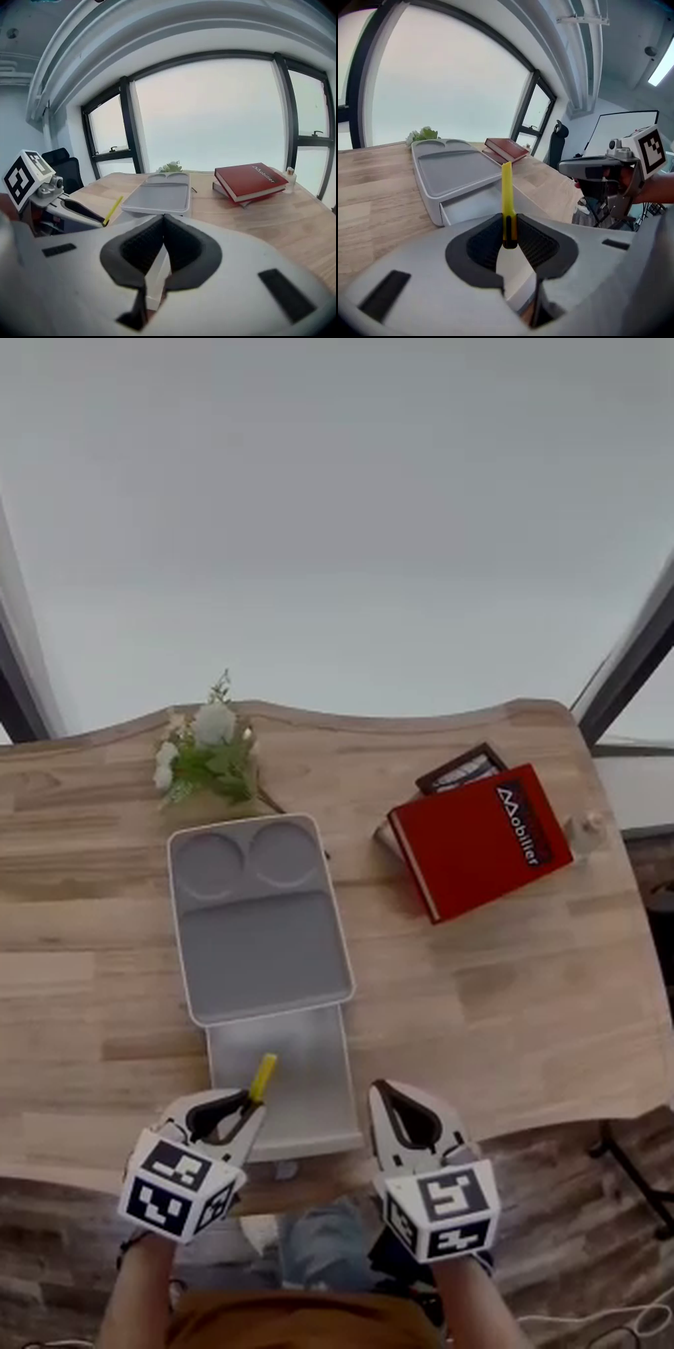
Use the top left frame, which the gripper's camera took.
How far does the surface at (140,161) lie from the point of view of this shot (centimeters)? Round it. 110 cm
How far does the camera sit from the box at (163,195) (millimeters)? 303 mm
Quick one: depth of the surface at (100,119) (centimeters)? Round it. 115 cm
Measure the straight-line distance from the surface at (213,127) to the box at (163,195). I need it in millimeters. 819 mm
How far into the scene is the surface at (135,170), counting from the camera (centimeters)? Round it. 121 cm
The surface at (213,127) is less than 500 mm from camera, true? Nope
